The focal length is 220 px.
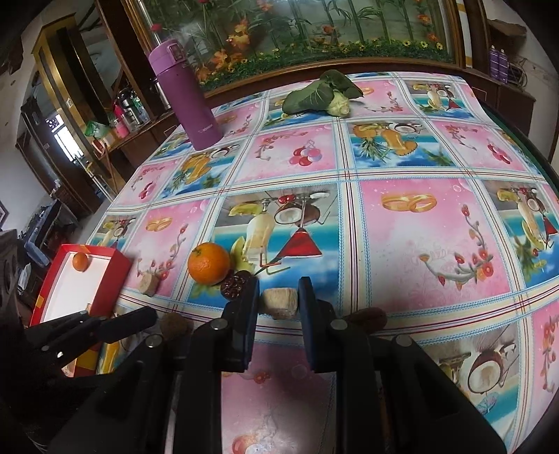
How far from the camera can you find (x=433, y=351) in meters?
0.09

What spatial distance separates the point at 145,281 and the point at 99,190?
414.1 centimetres

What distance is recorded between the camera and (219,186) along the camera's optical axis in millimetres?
266

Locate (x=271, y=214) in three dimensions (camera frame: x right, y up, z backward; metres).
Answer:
(-0.005, 0.015, -0.203)

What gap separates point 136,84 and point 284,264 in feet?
5.52

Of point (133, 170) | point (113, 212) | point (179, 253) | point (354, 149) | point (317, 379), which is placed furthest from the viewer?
point (133, 170)

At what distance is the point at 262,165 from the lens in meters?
0.27

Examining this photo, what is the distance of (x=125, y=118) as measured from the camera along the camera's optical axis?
125.6 cm

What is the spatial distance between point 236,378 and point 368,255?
0.13 metres

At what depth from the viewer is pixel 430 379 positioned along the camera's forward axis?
44mm

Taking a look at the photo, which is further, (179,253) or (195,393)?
(179,253)

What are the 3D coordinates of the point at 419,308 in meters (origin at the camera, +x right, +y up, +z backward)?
(0.092, -0.051, -0.111)

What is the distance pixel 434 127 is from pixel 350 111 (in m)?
0.15

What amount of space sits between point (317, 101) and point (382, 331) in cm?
33.8

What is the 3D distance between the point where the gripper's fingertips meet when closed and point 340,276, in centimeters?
4.6

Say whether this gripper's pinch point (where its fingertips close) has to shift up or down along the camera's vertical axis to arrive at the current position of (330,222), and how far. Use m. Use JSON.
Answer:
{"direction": "up", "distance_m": 0.043}

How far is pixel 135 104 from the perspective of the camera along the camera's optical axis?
123.2 centimetres

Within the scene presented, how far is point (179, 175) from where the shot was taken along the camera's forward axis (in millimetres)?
334

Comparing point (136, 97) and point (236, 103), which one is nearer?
point (236, 103)

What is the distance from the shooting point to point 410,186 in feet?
0.57

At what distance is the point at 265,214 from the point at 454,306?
0.18 m

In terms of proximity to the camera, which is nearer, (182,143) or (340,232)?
(340,232)

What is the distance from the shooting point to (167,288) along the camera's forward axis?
184mm

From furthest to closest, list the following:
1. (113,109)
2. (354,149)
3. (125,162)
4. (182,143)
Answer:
(125,162)
(113,109)
(182,143)
(354,149)

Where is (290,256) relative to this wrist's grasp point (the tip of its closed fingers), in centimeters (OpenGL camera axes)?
(1.0, 1.6, -3.9)

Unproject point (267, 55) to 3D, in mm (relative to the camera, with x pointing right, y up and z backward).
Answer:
(-56, 1009, -935)

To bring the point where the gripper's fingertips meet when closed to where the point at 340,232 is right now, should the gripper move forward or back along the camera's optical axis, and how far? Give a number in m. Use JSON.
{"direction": "forward", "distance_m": 0.038}
